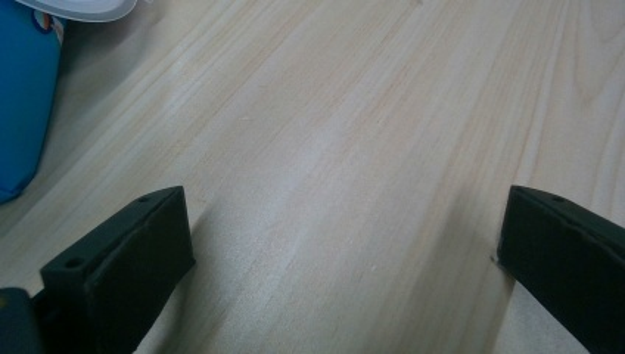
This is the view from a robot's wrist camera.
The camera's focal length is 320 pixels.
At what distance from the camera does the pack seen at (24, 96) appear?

It's roughly 0.099 m from the lens.

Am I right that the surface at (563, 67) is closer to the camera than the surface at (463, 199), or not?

no

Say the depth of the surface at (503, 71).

Close to 0.132 m.

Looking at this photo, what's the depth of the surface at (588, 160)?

0.114 m.

